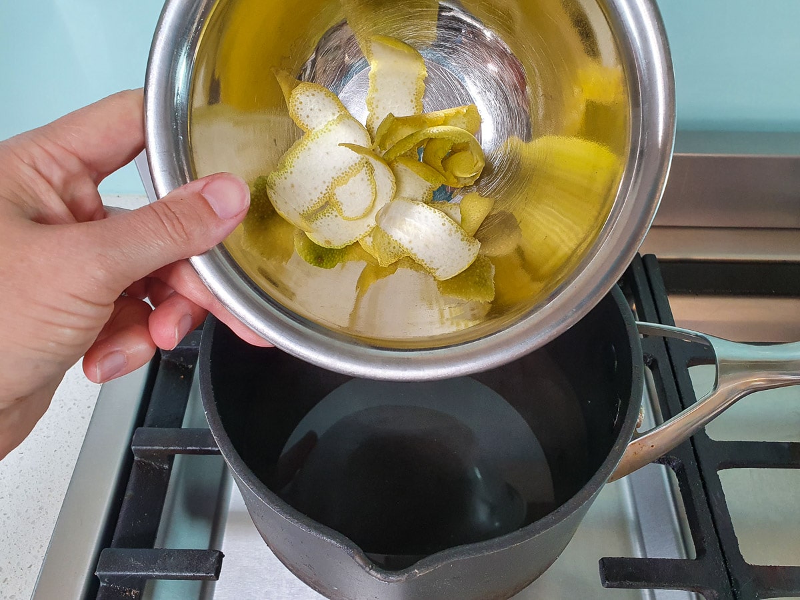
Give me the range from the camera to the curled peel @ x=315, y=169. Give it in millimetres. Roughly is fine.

314mm

